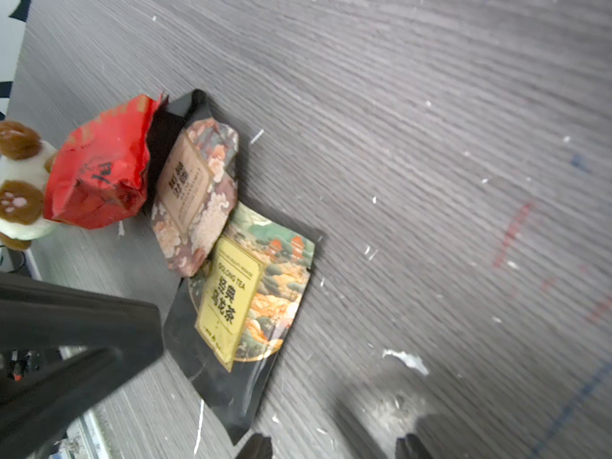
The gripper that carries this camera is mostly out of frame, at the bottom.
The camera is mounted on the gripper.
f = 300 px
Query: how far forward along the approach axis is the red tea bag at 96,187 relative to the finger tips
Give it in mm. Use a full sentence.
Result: The approach depth from the fingertips to the red tea bag at 96,187 is about 97 mm.
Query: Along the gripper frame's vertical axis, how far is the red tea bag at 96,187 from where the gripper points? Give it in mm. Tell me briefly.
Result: You'd move 54 mm up.
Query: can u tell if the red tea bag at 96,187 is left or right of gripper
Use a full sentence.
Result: The red tea bag at 96,187 is positioned to the gripper's left.
